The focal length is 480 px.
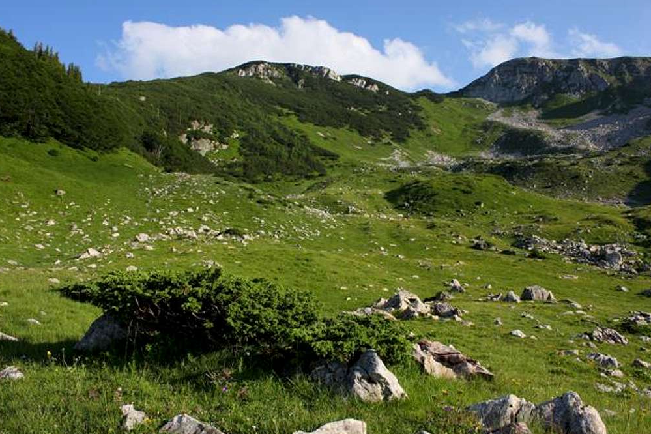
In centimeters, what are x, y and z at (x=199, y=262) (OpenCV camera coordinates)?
(-765, 278, 2908)

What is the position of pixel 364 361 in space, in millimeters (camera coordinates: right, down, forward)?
(730, 2700, 8985)

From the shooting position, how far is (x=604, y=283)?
39834 millimetres

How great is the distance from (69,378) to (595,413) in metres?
9.47

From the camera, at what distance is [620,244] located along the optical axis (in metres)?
56.0

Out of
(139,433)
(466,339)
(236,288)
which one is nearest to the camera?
(139,433)

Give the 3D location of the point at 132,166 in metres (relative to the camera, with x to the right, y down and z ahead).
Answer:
(-22.78, -5.96, 56.76)

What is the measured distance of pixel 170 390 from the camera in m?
8.98

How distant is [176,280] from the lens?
11203mm

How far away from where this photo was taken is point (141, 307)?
1110 centimetres

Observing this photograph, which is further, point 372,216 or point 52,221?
point 372,216

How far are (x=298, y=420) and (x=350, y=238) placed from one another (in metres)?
42.2

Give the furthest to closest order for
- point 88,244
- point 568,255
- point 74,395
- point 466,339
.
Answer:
1. point 568,255
2. point 88,244
3. point 466,339
4. point 74,395

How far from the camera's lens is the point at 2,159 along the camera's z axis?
44241 mm

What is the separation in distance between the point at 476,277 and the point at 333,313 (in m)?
20.6

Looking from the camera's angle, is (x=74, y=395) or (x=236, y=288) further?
(x=236, y=288)

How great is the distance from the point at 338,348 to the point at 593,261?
4811 centimetres

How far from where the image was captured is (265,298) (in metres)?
11.0

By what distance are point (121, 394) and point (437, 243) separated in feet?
154

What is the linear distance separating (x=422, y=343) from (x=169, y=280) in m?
6.28

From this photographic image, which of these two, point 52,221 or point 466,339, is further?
point 52,221

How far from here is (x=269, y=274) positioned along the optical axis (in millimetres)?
29274

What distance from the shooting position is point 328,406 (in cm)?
816
